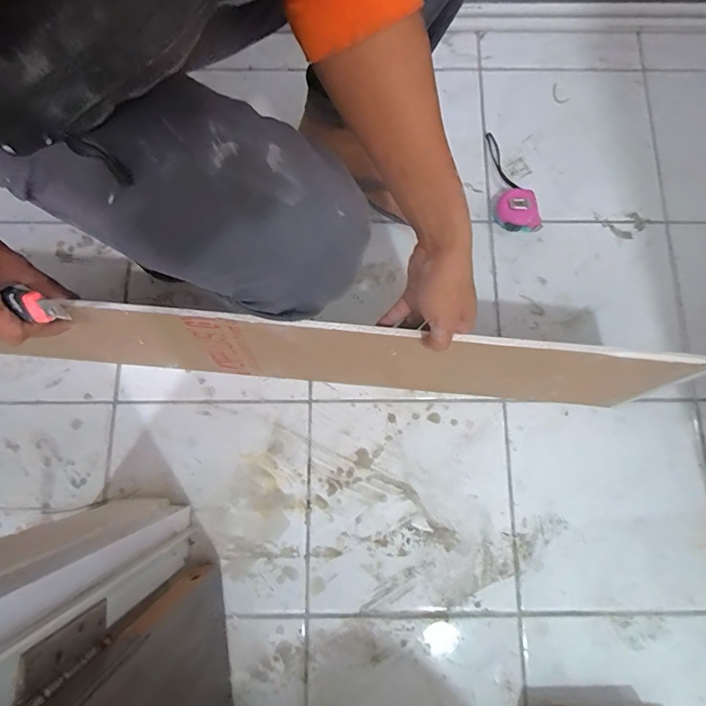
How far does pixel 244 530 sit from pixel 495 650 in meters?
0.390

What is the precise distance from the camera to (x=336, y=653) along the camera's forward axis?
0.567 m

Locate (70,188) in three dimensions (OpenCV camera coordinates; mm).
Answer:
(-234, -136, 338)

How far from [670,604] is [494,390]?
0.384 meters

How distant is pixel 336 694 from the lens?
1.830 feet

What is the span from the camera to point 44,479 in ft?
1.947

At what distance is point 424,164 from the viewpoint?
13.98 inches

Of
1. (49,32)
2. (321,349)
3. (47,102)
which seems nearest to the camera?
(49,32)

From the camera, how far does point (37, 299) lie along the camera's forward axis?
378 mm

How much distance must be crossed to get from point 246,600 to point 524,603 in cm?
39.4

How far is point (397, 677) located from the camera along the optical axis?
0.561m

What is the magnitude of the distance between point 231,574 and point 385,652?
0.241m

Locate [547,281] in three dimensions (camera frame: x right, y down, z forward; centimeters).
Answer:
(31.9, -11.7, 66.7)

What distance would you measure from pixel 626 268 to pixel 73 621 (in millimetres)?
846

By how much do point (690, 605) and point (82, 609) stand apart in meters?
0.757

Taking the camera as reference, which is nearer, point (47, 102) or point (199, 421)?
point (47, 102)

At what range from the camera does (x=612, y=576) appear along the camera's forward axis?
58.7cm

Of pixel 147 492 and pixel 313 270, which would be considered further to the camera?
pixel 147 492

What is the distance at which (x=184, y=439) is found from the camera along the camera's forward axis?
61.2 centimetres

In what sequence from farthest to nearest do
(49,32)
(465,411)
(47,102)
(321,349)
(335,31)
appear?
(465,411) → (321,349) → (335,31) → (47,102) → (49,32)

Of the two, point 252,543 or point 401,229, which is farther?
point 401,229

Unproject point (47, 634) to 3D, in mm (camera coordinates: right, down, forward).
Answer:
(-237, 219, 316)

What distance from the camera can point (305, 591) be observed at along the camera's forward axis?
579 millimetres
